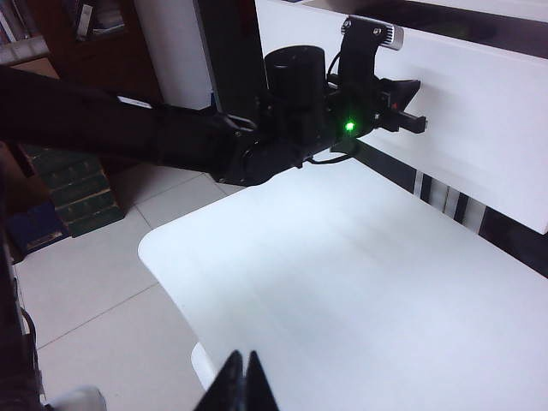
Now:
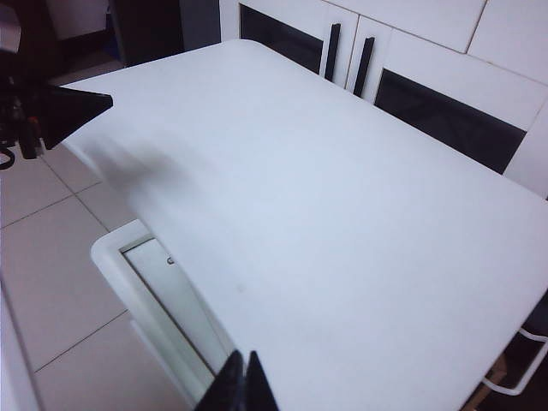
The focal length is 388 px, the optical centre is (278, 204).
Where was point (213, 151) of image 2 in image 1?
[304, 306]
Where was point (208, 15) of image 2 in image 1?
hidden
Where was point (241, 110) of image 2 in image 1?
[333, 248]
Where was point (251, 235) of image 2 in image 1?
out of view
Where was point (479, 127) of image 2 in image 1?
out of view
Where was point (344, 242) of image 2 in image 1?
out of view
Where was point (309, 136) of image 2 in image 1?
[407, 285]
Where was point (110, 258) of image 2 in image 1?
[208, 366]
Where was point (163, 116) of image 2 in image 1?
[256, 260]
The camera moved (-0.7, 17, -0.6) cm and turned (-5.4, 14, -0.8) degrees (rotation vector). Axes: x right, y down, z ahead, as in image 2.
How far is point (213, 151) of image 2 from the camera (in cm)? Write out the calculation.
Same point in image 1: (304, 306)
Lens distortion: small
With the camera's turn undone = (304, 306) rotated by (5.4, -14, 0.8) degrees = (208, 268)
Parallax in y = 268 - 151 = 117 px
Pixels from centre = 268 - 204 = 64 px
Depth = (focal length * move down - pixels from centre * move ahead) / parallax = (388 * 17 - 64 * (-0.6)) / 117 = (6596 - (-38.4)) / 117 = 6634.4 / 117 = 56.7 cm
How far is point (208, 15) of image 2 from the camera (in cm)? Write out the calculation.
Same point in image 1: hidden, so can't triangulate
Depth by eye ≈ 146.9 cm
